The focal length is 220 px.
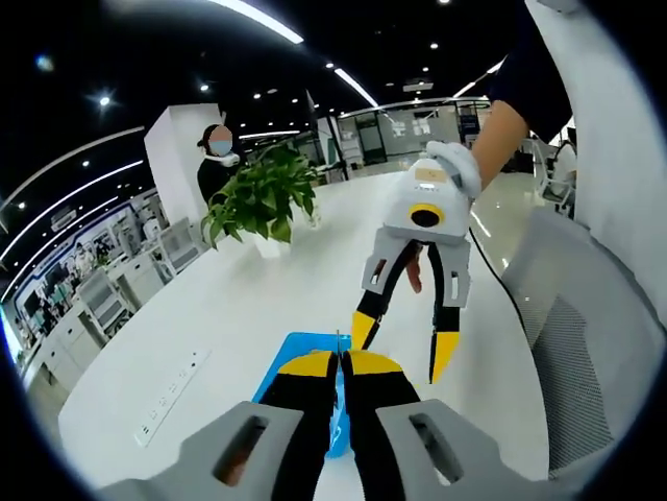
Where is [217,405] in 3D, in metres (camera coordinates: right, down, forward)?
(-0.196, 0.249, 0.251)

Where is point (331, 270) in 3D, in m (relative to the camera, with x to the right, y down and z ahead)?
(-0.016, 0.048, 0.550)

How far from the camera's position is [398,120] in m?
5.05

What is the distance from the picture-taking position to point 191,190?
2516mm

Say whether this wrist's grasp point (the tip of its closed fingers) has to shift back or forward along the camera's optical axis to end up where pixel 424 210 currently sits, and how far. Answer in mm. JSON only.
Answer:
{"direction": "forward", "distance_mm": 37}

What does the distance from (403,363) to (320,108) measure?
5.84 meters

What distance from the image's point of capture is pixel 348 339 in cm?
28.0

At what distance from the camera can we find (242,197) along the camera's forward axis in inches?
22.25

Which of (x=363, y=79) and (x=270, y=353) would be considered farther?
(x=363, y=79)

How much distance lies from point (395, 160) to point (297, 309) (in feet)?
19.47

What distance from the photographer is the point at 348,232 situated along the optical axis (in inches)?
29.36

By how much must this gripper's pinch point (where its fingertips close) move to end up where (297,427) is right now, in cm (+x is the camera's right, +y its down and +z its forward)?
(-1.5, -0.9, -6.8)

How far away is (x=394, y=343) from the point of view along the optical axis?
309 millimetres

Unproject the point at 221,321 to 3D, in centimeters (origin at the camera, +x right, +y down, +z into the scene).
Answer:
(-28.1, 16.9, 45.8)

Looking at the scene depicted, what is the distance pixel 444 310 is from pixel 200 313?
1.951ft

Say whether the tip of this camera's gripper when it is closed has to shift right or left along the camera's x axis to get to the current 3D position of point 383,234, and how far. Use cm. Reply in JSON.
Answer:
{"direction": "right", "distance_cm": 4.1}

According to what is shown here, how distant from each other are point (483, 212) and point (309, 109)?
8.329 ft

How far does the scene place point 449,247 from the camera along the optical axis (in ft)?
0.60

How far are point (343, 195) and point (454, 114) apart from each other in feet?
18.54

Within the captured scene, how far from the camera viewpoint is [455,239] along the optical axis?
17.3cm

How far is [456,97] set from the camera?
170.65 inches

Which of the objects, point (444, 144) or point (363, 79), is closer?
point (444, 144)

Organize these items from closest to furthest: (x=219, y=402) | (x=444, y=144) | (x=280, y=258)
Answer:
(x=444, y=144)
(x=219, y=402)
(x=280, y=258)

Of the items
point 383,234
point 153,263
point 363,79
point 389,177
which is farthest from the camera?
point 363,79

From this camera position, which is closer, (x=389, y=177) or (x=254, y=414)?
(x=254, y=414)

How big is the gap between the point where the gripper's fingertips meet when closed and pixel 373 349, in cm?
22.2

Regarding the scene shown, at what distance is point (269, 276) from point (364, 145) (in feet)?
19.16
